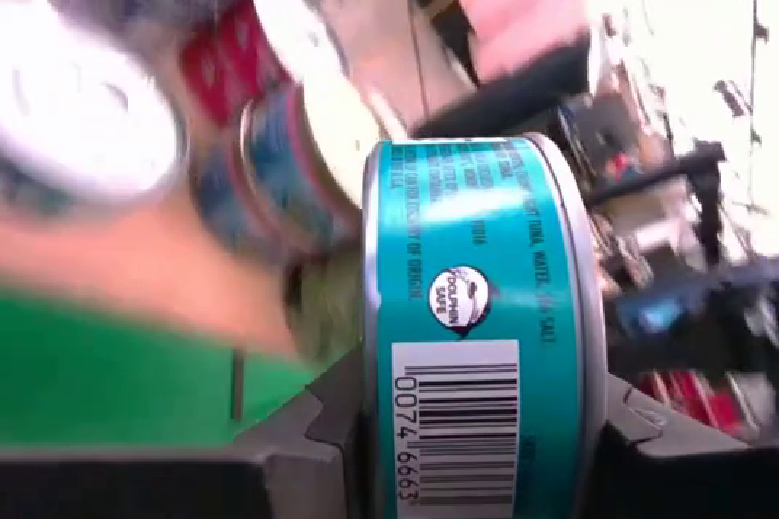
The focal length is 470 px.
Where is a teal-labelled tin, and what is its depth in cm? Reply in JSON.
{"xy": [480, 291], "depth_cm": 6.7}
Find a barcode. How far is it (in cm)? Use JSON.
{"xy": [458, 422], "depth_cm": 6.5}
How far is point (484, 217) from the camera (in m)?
0.072
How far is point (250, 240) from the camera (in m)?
0.258
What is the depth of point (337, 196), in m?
0.233
